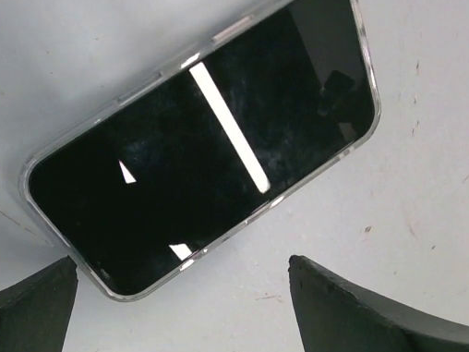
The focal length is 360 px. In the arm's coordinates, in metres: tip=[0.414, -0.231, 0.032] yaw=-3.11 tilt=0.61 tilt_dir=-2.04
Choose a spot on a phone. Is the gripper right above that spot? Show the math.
Phone: pixel (197, 152)
Where the gripper would land: (178, 255)
Offset right in the picture ≈ 0.008 m
Offset up in the picture ≈ 0.044 m
Picture right, in the arm's axes = (cos(yaw), sin(yaw)) = (cos(-3.11), sin(-3.11)) = (-1.000, -0.032)
Picture up, in the arm's axes = (-sin(yaw), cos(yaw)) = (0.032, -1.000)
Move = offset right * picture right + offset up * picture up = 0.008 * (-1.000, -0.032) + 0.044 * (0.032, -1.000) = (-0.007, -0.044) m
New position = tip + move = (0.414, -0.231) + (-0.007, -0.044) = (0.407, -0.275) m
Length of the move = sqrt((-0.007)^2 + (-0.044)^2) = 0.045 m
Lined up (within 0.02 m)? 0.045 >= 0.02, so no
